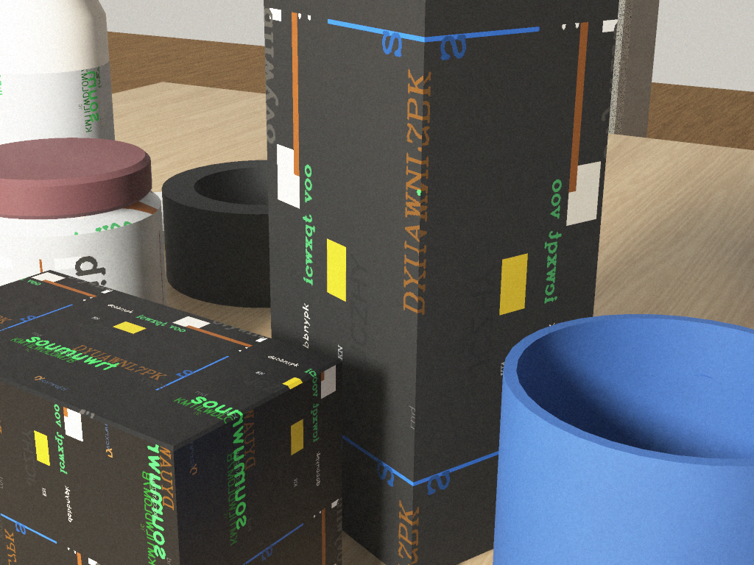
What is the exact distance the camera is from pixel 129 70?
16.668 ft

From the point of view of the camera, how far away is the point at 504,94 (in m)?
0.30

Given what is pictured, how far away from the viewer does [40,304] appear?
13.46 inches

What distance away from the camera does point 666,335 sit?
29.2cm

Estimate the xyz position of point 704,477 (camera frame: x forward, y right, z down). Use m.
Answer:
(0.220, 0.064, 0.038)

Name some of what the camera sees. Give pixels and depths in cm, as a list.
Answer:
- mug (638, 404): 29.9 cm

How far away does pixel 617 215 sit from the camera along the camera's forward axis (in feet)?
2.34

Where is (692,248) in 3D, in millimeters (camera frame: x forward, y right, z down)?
(651, 182, -20)

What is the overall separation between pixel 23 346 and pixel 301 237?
0.09m

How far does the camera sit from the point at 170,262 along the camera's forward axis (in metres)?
0.58

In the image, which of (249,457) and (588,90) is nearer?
(249,457)

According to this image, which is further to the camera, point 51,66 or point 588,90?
point 51,66

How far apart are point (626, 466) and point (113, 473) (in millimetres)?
124

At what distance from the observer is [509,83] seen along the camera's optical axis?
305 millimetres

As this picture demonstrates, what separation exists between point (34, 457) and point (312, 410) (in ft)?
0.24

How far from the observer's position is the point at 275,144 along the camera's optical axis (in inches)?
13.90

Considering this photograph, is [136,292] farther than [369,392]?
Yes
